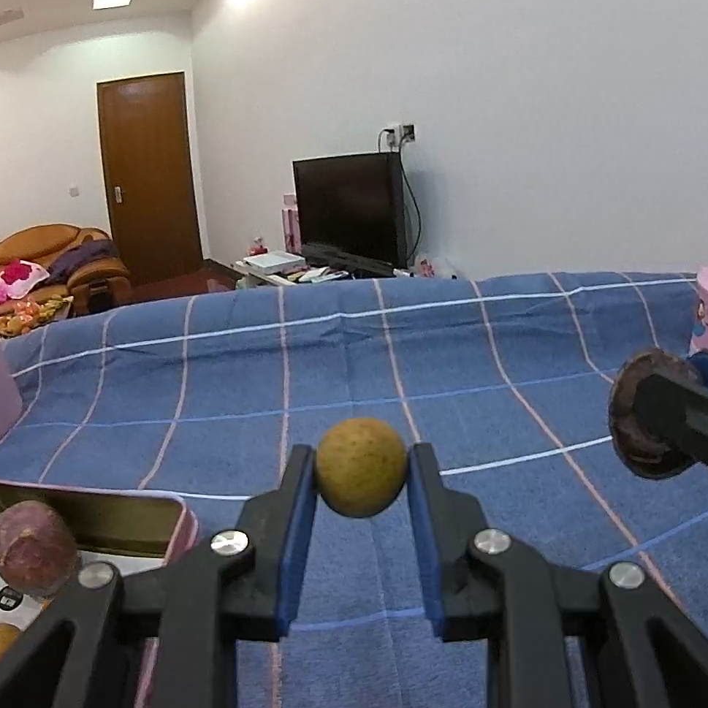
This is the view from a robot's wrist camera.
Which way should I slide the picture under the crop box to centre the purple fruit at (x=31, y=542), left or right?

right

On a mirror-reversed display of this view, which side of the small yellow-green fruit at (x=359, y=453) would the purple fruit at (x=31, y=542) show up on, left or right?

right

